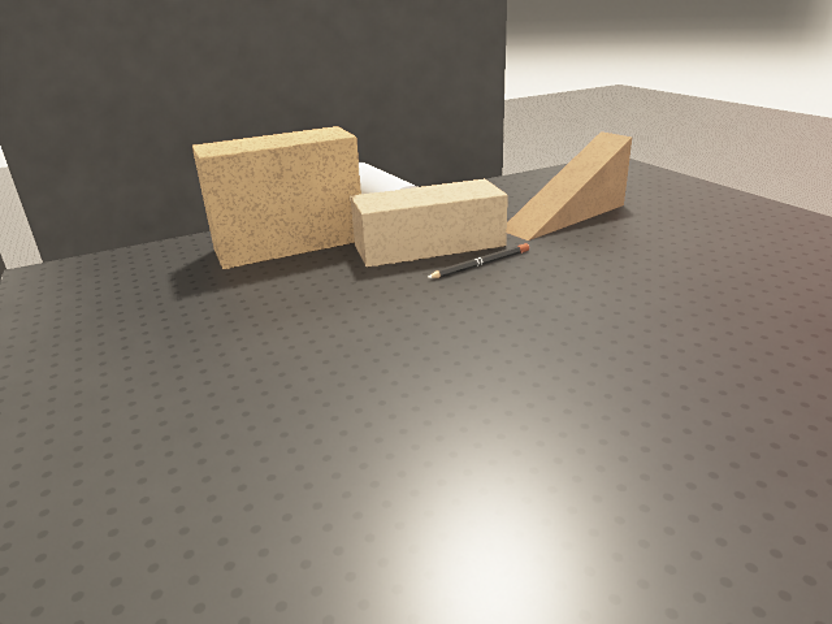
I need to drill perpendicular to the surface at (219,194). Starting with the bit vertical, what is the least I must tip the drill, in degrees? 90
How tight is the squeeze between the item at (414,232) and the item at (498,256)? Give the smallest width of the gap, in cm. 1.8
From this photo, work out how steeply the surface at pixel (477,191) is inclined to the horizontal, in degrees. 1
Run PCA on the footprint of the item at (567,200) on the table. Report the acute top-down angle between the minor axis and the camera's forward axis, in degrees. 38
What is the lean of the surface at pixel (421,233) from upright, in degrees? 0
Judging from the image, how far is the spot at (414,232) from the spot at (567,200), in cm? 18.6
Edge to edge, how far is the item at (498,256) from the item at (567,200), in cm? 2.5
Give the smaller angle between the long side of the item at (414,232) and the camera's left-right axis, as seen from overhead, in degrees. 16
